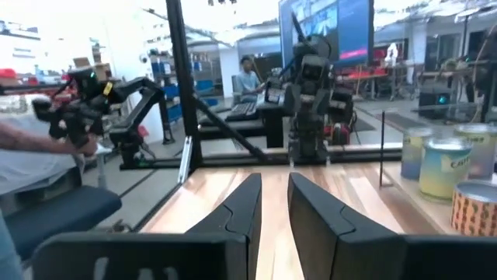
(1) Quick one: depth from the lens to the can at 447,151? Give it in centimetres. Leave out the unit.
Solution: 39.8
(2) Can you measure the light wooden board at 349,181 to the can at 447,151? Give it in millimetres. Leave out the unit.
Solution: 265
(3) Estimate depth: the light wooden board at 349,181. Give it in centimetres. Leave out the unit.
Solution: 64.0
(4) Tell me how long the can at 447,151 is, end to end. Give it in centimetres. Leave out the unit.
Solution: 10.2
